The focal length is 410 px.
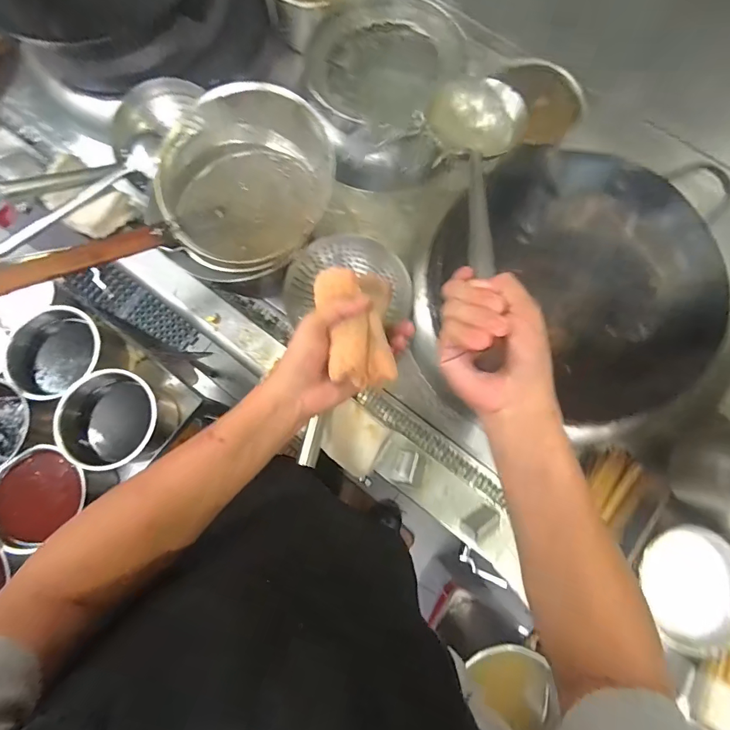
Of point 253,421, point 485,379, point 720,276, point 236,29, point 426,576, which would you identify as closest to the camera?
point 485,379

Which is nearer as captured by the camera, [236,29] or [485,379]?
[485,379]

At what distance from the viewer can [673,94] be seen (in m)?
1.055

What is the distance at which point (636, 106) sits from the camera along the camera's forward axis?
3.639 feet

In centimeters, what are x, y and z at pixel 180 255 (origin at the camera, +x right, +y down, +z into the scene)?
(-31.7, -18.8, 70.2)

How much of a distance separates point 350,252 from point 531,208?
33.5cm

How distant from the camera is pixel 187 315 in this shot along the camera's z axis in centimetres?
83.4

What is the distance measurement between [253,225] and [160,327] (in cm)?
111.2

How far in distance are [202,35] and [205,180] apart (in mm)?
402

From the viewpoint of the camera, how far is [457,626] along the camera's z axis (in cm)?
104.6

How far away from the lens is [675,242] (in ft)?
2.199

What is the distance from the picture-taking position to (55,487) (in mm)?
670

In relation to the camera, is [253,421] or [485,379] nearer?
[485,379]

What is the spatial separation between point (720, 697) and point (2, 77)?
5.967 feet

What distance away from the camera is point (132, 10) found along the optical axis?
93.4 centimetres

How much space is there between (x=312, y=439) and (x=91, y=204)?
62.6cm

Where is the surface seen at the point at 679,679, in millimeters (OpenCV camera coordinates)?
(509, 509, 662)

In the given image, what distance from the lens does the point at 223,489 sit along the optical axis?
37.2 centimetres

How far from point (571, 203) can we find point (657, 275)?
18.9cm

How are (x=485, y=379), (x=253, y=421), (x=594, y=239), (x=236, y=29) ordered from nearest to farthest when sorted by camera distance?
(x=485, y=379) → (x=253, y=421) → (x=594, y=239) → (x=236, y=29)

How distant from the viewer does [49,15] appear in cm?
79.6

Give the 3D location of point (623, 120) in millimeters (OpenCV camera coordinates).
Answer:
(720, -681, 1140)

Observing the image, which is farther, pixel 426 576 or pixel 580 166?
pixel 426 576
